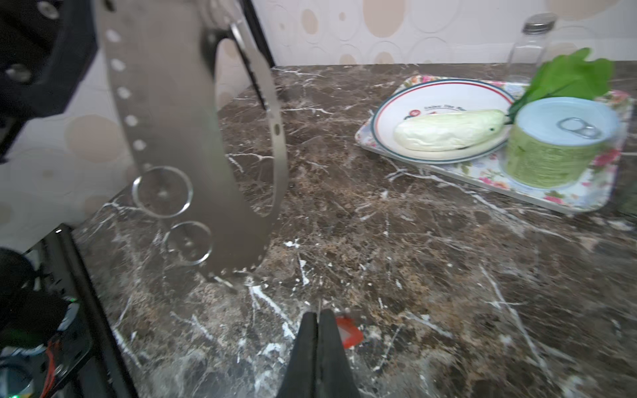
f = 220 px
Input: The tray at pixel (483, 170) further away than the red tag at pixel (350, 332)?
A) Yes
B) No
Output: A
